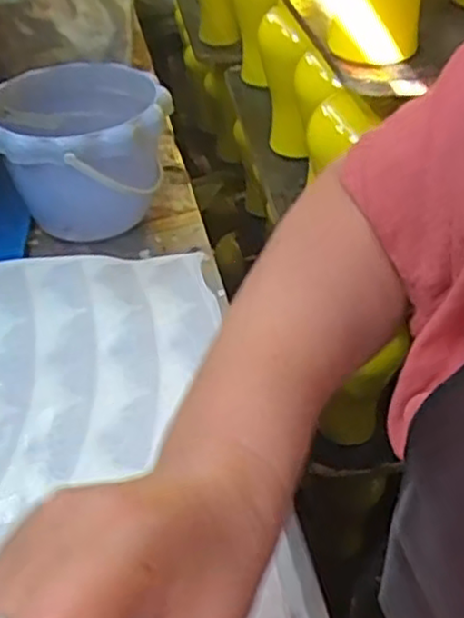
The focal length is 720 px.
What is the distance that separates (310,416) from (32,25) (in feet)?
2.212

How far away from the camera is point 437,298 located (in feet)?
1.165

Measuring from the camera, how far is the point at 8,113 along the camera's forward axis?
0.637m

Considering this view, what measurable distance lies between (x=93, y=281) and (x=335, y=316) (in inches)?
11.67

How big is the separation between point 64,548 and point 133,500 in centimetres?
2.5

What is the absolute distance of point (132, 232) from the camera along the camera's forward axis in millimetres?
655

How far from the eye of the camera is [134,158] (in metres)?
0.589

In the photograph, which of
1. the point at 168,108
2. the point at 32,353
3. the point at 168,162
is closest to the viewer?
the point at 32,353

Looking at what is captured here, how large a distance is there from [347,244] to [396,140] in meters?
0.056

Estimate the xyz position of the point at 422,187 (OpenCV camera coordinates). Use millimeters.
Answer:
(89, -57, 333)

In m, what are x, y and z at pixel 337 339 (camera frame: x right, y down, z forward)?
(0.050, 0.014, 0.342)

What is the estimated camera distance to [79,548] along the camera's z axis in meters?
0.199

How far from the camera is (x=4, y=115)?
2.072 feet

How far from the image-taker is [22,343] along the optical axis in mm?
529

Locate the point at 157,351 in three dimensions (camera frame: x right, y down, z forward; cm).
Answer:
(-5.4, 3.1, 52.8)

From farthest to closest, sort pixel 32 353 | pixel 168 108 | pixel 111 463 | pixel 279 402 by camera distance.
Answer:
pixel 168 108 → pixel 32 353 → pixel 111 463 → pixel 279 402

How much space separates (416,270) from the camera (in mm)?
357

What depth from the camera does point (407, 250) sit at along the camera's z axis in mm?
356

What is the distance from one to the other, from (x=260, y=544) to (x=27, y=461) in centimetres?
24.3

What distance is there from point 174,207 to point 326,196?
31.8cm

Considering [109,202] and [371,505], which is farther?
[371,505]

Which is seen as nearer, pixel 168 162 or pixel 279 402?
pixel 279 402

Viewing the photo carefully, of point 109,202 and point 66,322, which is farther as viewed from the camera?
point 109,202
